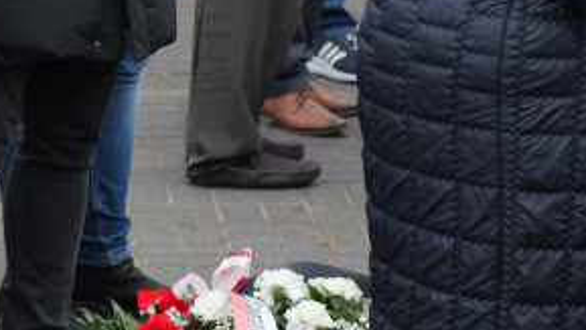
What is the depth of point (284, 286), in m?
4.180
